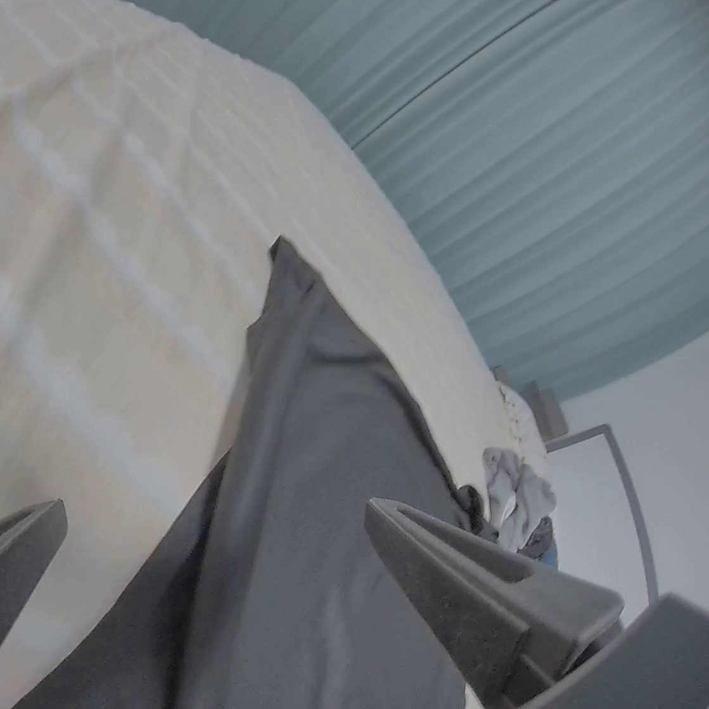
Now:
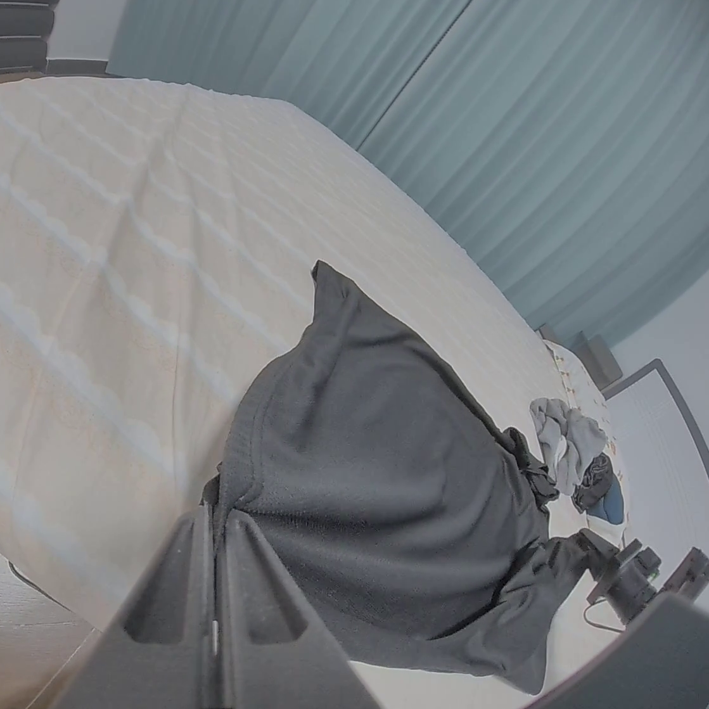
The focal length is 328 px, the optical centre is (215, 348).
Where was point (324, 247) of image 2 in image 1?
[292, 224]
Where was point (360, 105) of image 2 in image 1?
[365, 103]
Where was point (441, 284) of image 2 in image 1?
[417, 303]
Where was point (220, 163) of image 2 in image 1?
[184, 96]
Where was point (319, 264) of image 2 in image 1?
[281, 241]
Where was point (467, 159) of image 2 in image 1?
[461, 185]
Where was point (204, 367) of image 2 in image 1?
[39, 364]
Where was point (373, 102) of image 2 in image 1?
[379, 104]
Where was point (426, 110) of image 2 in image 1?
[432, 125]
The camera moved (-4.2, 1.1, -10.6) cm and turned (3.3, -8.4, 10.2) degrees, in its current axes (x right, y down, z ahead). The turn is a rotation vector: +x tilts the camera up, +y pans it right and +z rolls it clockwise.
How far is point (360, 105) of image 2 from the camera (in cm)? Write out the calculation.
Same point in image 1: (365, 103)
Lens distortion: too large to triangulate
Estimated depth ≈ 118.8 cm
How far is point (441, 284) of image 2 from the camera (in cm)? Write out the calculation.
Same point in image 1: (417, 303)
Lens distortion: too large to triangulate
Estimated depth ≈ 62.1 cm
